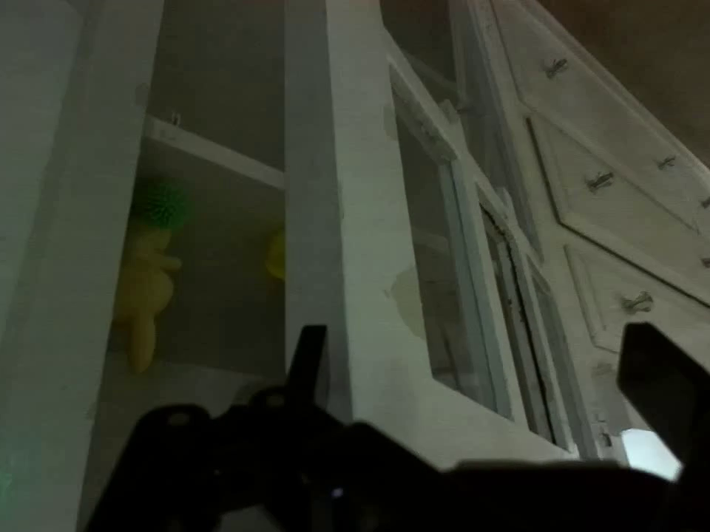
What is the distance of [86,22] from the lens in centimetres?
35.5

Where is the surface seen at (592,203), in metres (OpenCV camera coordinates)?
(0.340, -0.089, 0.766)

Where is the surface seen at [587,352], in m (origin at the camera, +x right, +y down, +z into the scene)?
(0.255, 0.096, 0.586)

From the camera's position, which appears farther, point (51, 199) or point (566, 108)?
point (566, 108)

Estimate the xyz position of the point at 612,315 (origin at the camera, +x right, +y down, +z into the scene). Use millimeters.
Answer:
(319, 61, 662)

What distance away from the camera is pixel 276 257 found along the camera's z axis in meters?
0.49

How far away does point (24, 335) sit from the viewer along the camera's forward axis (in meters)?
0.26

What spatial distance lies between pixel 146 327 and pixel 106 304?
0.493 feet

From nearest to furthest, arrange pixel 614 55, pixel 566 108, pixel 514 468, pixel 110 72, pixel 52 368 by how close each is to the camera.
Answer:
pixel 514 468
pixel 52 368
pixel 110 72
pixel 566 108
pixel 614 55

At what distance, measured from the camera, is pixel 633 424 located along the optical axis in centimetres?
57.5

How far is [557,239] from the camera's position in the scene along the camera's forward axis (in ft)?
2.12

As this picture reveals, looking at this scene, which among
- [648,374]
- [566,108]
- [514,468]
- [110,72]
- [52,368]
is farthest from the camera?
[566,108]

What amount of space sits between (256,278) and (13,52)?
0.30 m

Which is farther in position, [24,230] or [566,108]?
[566,108]

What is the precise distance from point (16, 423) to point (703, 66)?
1368 mm

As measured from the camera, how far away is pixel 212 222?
1.567ft

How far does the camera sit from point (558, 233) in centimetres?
65.6

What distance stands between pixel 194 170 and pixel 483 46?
541mm

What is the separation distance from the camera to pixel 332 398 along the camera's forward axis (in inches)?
6.05

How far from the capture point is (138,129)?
0.35 m

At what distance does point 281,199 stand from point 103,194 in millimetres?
167

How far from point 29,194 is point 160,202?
0.17 m

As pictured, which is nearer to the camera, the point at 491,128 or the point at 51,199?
the point at 51,199
